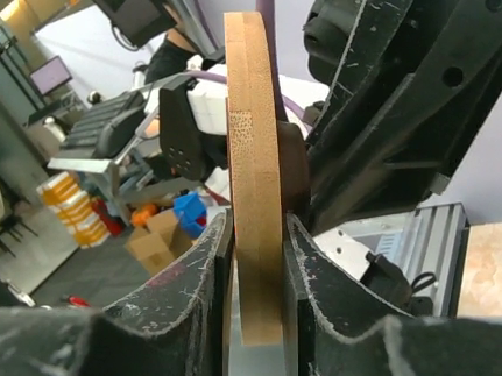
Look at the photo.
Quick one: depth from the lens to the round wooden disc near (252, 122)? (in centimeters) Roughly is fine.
~12 centimeters
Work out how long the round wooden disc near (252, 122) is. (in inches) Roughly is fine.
~4 inches
